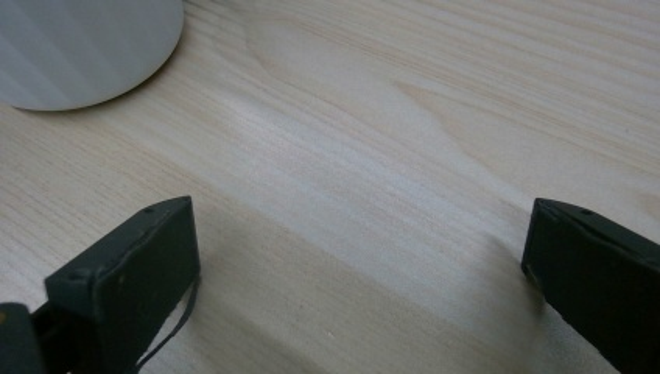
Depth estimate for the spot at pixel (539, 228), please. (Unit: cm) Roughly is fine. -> 8
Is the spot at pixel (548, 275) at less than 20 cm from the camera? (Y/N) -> Y
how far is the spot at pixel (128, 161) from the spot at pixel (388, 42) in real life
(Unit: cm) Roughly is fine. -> 11
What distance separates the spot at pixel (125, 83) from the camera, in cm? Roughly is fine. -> 12
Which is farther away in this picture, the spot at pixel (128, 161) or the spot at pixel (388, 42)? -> spot at pixel (388, 42)
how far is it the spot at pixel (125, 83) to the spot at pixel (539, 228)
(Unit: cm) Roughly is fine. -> 14
